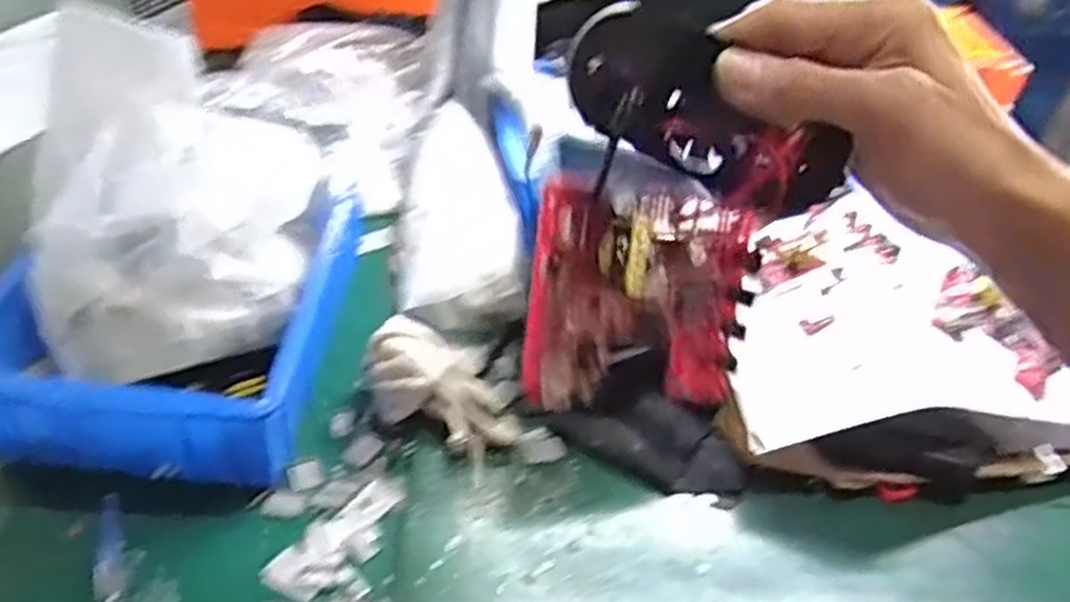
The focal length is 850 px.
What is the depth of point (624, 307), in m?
0.335
